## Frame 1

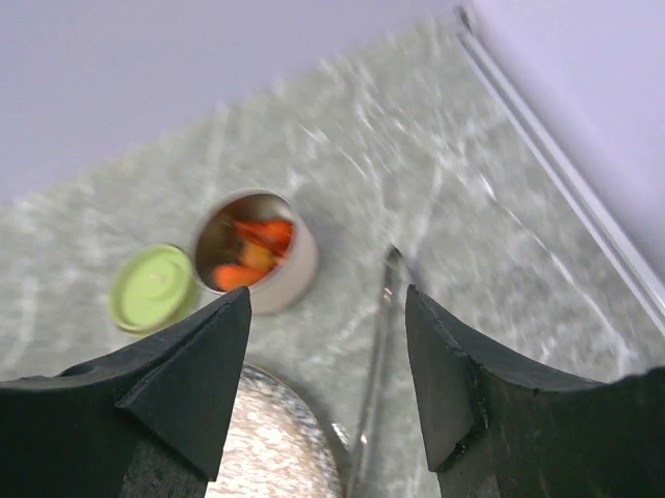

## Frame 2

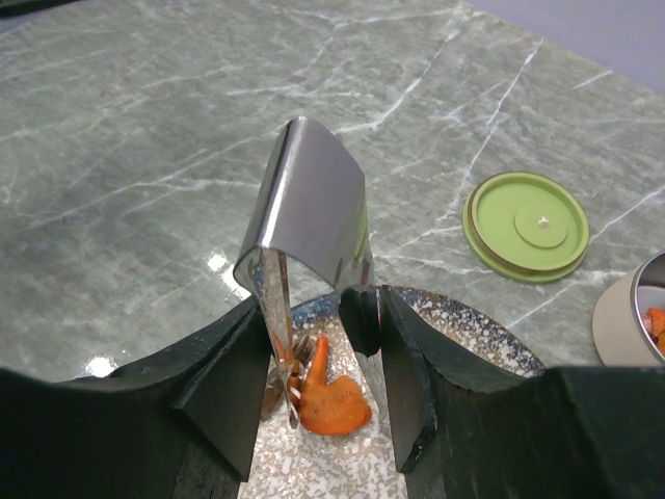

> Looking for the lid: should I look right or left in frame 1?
Left.
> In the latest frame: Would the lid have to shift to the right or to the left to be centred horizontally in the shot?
Left.
